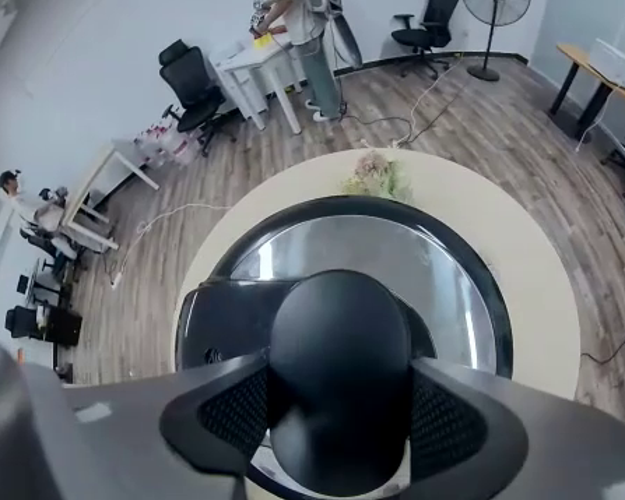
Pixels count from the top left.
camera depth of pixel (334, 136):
1.8 m
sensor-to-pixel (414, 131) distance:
1.5 m
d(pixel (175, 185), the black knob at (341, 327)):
3.0 m
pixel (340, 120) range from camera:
1.9 m
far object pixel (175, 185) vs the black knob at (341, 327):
pixel (175, 185)
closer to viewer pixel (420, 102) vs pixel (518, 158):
pixel (518, 158)
